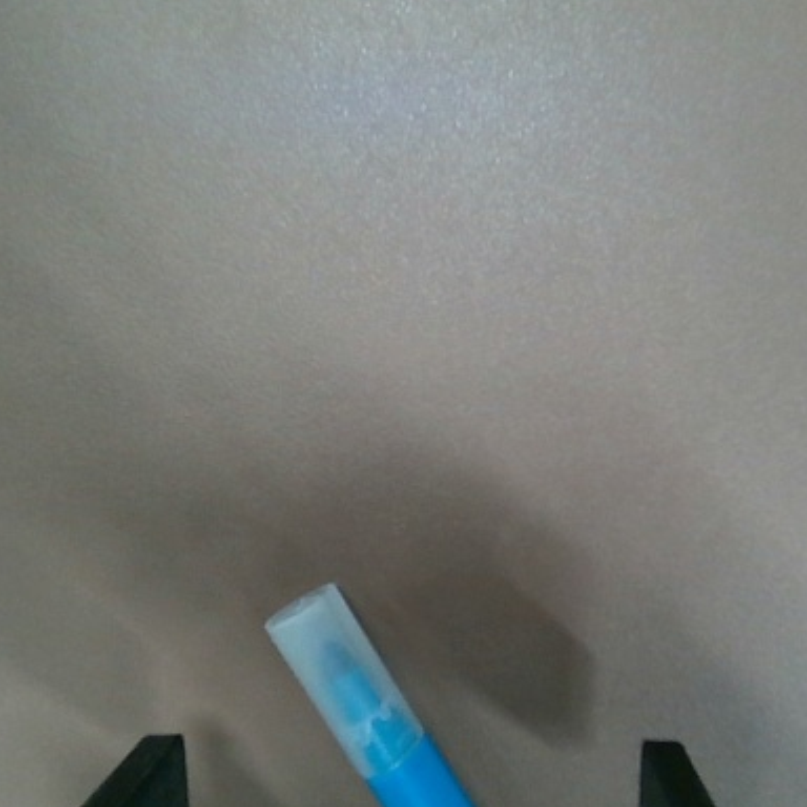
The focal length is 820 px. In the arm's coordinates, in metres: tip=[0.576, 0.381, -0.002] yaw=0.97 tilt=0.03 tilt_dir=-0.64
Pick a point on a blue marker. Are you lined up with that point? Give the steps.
Blue marker: pixel (415, 797)
Where the gripper would land: (422, 763)
Offset right in the picture ≈ -0.002 m
Offset up in the picture ≈ -0.005 m
Picture right, in the arm's axes = (cos(yaw), sin(yaw)) = (cos(0.97), sin(0.97)) = (0.565, 0.825)
Picture up, in the arm's axes = (-sin(yaw), cos(yaw)) = (-0.825, 0.565)
Move = offset right × picture right + offset up × picture up = -0.002 × (0.565, 0.825) + (-0.005) × (-0.825, 0.565) = (0.003, -0.004) m
New position = tip + move = (0.576, 0.381) + (0.003, -0.004) = (0.579, 0.377) m
Length of the move = √(0.003² + (-0.004)²) = 0.005 m
Lined up (within 0.02 m)? 0.005 < 0.02, so yes
